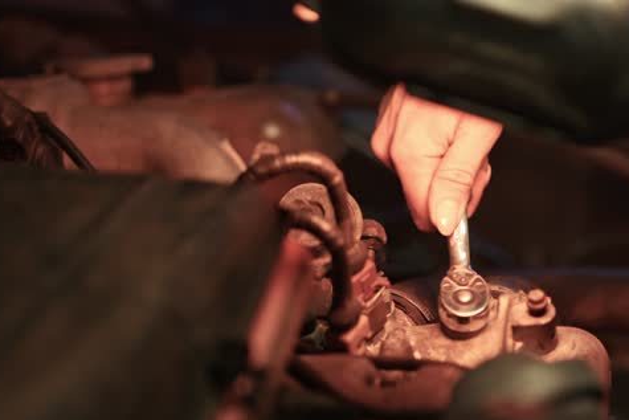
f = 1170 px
Which is the closer of the two, the engine hose located at <338, 265> or the rusty engine part located at <380, 308>? Use a full sentence.
Of the two, the engine hose located at <338, 265> and the rusty engine part located at <380, 308>, the one nearest the camera is the engine hose.
What is the direct line distance between the engine hose located at <338, 265> and the rusty engine part located at <380, 308>? Use a full sentence.
The distance of the engine hose located at <338, 265> from the rusty engine part located at <380, 308> is about 0.117 m.
